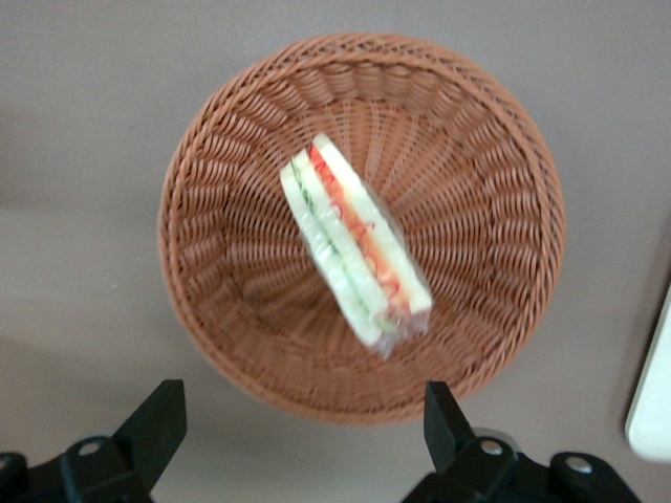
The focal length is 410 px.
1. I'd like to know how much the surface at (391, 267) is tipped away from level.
Around 42 degrees
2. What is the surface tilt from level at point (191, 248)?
Around 61 degrees
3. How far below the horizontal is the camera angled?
Around 75 degrees
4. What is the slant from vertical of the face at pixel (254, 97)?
Around 24 degrees
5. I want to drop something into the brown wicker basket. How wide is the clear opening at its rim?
Around 27 cm
